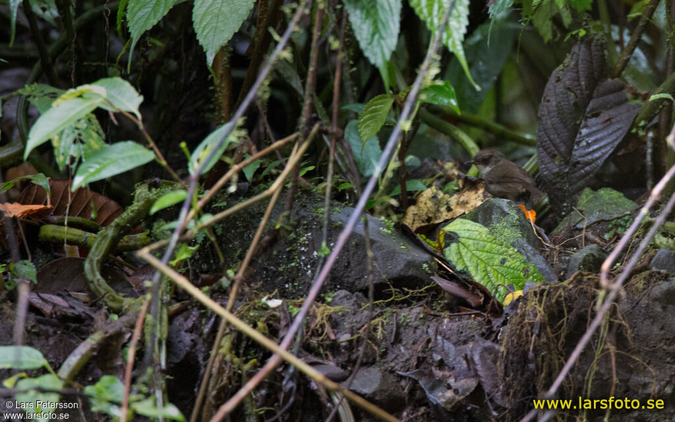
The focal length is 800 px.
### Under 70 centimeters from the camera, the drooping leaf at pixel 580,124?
No

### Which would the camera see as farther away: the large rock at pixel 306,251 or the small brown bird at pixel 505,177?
small brown bird

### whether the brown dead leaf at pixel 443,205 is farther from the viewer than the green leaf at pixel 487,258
Yes

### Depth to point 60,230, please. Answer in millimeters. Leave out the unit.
980

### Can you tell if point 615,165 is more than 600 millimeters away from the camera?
Yes

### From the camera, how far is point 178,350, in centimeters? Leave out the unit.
84.3

